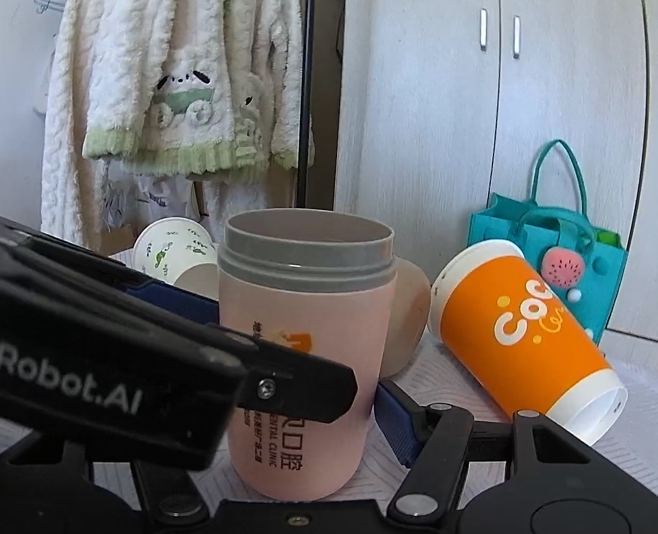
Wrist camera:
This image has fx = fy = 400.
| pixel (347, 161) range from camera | 90.5 cm |
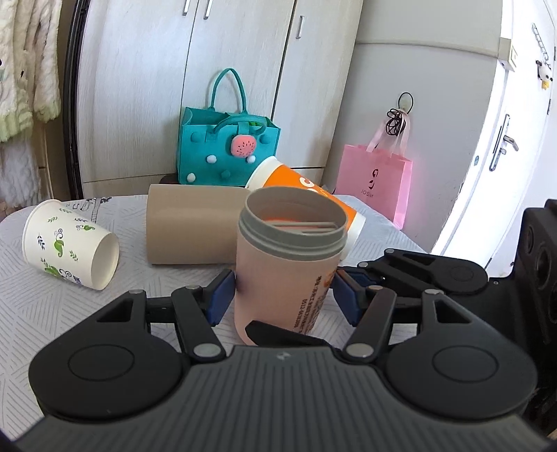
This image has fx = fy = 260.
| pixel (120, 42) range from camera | 52.5 cm |
